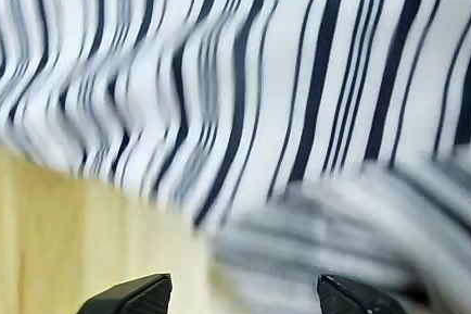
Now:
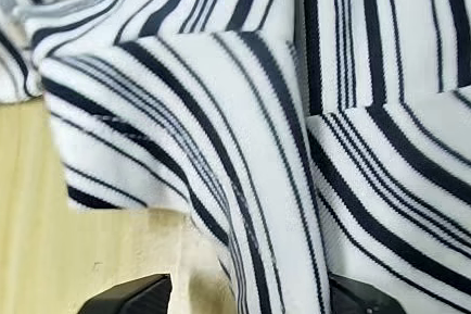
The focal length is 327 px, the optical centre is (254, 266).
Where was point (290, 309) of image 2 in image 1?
moved
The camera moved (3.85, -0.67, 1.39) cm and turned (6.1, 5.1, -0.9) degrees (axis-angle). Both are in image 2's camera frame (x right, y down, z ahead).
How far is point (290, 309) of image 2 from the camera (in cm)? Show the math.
In image 1: it moved, so can't triangulate
Depth ≈ 8.6 cm
